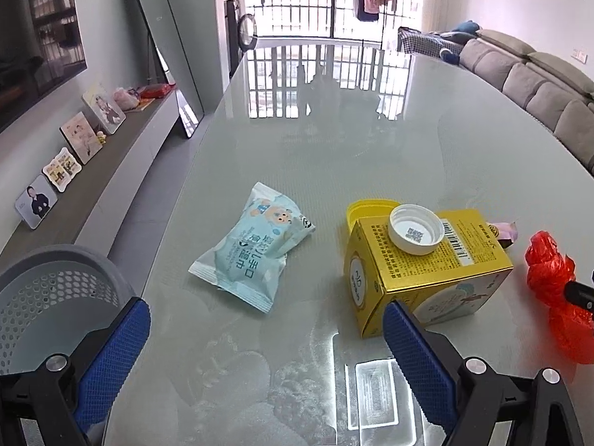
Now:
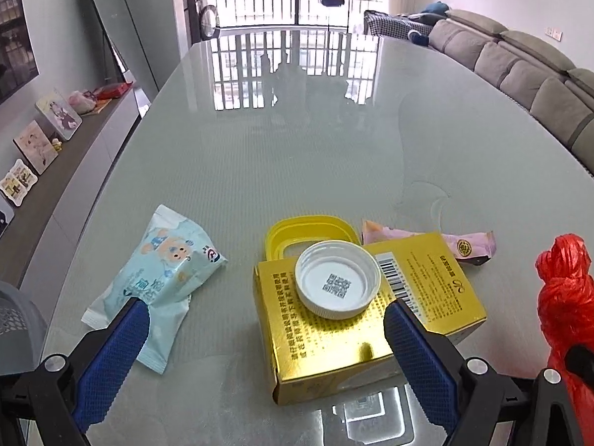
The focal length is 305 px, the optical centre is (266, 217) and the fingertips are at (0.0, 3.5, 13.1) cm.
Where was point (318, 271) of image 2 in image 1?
[401, 225]
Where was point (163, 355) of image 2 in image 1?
[270, 296]
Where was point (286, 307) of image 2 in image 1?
[383, 246]
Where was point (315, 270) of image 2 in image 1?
[399, 224]
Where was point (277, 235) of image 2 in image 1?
[354, 211]
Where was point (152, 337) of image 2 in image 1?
[263, 281]
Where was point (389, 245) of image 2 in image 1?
[444, 214]
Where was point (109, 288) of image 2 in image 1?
[222, 242]
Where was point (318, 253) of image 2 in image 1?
[401, 213]
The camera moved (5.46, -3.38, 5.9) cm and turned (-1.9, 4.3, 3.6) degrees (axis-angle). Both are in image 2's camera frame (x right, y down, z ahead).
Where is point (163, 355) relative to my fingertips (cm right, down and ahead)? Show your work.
Same point in image 1: (270, 296)
Lens distortion: too large to triangulate
Estimated depth ≈ 17.0 cm
Right of the camera ≈ -6.5 cm
Down from the camera ≈ 8.7 cm
Offset = (right, down, depth) − fingertips = (-6.5, 8.7, 17.0) − (0.0, 3.5, 13.1) = (-6.5, 5.2, 3.9) cm
Between the fingers? no
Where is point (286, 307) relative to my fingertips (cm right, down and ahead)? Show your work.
Same point in image 1: (383, 246)
Lens distortion: small
Corrected for the turn = (383, 246) rotated by (1.9, -4.3, -3.6) degrees = (358, 229)
Disparity in y = 229 − 307 = -78 px
Pixels from centre = 229 − 217 = 12 px
Depth = (focal length × move down − pixels from centre × move ahead) / disparity = (305 × (-3.38) − 12 × 5.9) / (-78) = (-1030.9 − 70.8) / (-78) = -1101.7 / (-78) = 14.1 cm
Right of the camera = (x − centre x) × depth / focal length = (286 − 266) × 14.1 / 305 = 0.9 cm
Down from the camera = (y − centre y) × depth / focal length = (307 − 217) × 14.1 / 305 = 4.2 cm
Offset = (right, down, depth) − fingertips = (0.9, 4.2, 14.1) − (0.0, 3.5, 13.1) = (0.9, 0.7, 1.0) cm
Between the fingers? maybe
